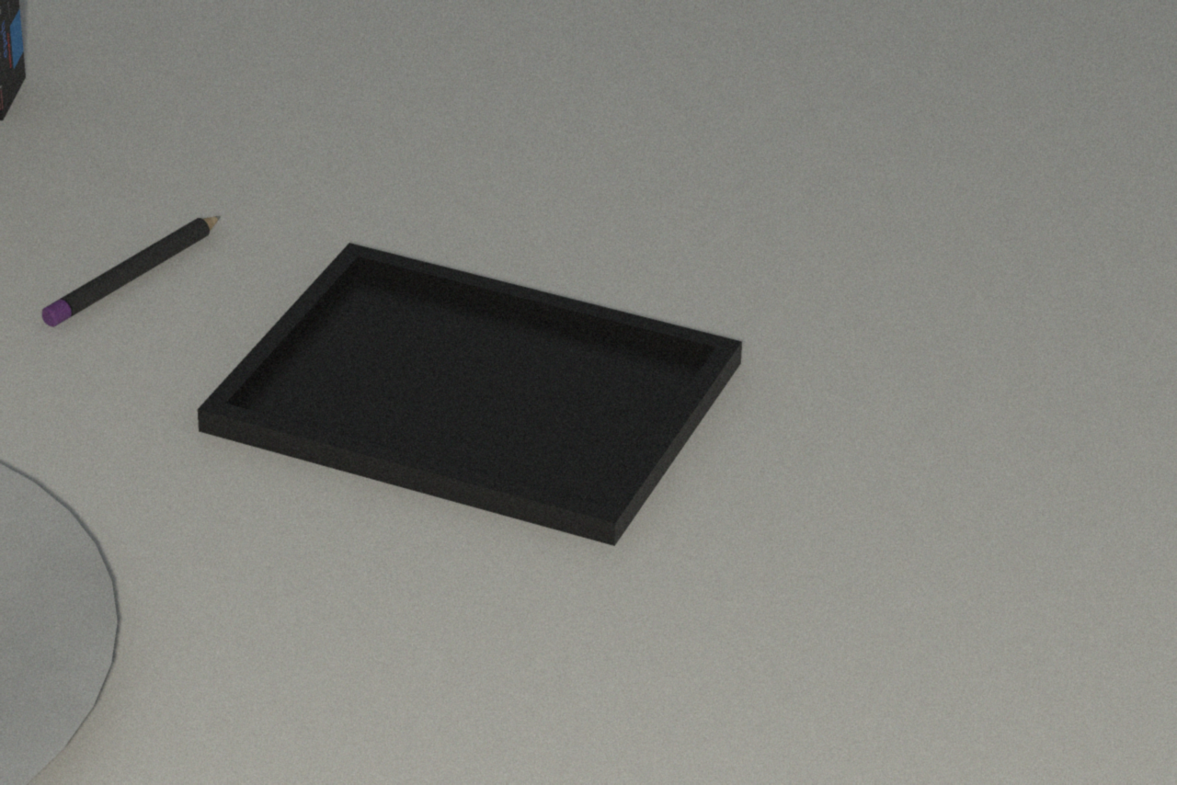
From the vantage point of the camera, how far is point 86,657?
110.3cm

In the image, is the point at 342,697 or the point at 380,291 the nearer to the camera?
the point at 342,697

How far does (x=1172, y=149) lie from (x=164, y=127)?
426 millimetres

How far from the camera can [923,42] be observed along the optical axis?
1485 millimetres

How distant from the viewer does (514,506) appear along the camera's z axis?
119.1 cm

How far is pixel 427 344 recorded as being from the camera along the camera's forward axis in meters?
1.28

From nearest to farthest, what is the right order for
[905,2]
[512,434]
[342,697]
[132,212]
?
[342,697], [512,434], [132,212], [905,2]

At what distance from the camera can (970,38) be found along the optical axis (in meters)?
1.49

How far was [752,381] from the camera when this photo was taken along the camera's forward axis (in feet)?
4.16

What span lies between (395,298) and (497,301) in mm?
40

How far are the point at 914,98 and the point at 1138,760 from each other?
431mm

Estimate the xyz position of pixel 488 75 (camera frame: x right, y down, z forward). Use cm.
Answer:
(-4.3, -13.8, 145.3)

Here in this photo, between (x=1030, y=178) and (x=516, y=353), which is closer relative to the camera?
(x=516, y=353)

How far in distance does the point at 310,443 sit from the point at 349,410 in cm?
3.2

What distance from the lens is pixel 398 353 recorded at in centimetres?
127.2

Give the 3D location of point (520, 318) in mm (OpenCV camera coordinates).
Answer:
(-26, -29, 1293)

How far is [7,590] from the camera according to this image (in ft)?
3.73
